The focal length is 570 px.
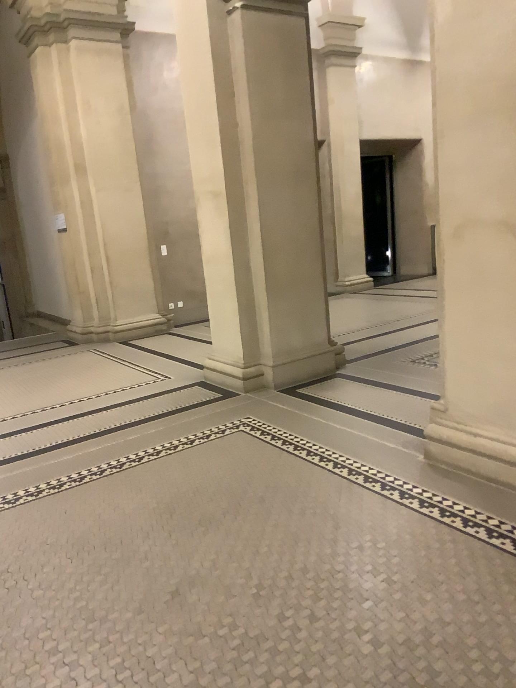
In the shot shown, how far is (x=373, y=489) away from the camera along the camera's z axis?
2941 millimetres

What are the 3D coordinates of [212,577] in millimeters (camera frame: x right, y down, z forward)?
(-182, 986, 2324)

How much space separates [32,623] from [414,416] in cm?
265

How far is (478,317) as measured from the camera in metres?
2.89

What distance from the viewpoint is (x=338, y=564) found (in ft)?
7.65

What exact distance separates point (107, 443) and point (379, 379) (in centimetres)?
227

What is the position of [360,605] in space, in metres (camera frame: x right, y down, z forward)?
(0.38, 0.98, 2.08)

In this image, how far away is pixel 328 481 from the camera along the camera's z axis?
3.09 metres

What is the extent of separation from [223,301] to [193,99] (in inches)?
68.2

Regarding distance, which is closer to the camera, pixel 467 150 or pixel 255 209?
pixel 467 150

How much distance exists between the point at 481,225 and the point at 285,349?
8.03ft

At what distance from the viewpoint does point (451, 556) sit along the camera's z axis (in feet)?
7.60

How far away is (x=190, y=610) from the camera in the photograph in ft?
7.02

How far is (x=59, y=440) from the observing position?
4.09m

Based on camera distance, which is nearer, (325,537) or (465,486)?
(325,537)

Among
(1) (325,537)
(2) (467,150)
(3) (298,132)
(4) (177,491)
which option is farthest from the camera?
(3) (298,132)

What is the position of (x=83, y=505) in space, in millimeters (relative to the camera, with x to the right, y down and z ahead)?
(-938, 913, 3074)

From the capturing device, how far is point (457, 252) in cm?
289

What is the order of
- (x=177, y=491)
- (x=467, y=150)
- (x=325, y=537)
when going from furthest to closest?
(x=177, y=491)
(x=467, y=150)
(x=325, y=537)

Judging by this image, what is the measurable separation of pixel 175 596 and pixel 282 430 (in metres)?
1.79

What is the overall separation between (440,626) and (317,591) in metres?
0.46

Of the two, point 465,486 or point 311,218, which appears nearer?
point 465,486

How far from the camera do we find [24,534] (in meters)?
2.84
